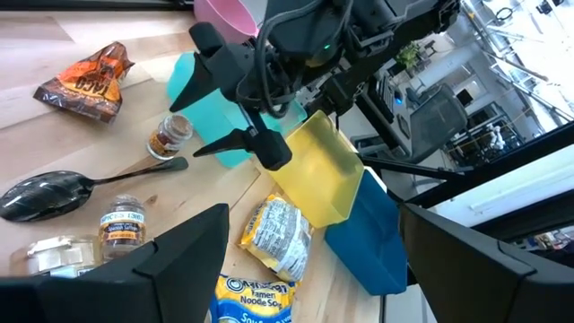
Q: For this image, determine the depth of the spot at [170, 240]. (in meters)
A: 0.075 meters
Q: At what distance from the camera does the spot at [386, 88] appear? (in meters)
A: 1.352 meters
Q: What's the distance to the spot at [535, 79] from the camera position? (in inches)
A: 163.2 inches
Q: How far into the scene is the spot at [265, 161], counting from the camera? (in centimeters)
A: 31.8 centimeters
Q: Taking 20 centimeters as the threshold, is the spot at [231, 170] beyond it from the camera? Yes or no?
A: Yes
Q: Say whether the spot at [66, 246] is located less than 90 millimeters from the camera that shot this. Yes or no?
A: No
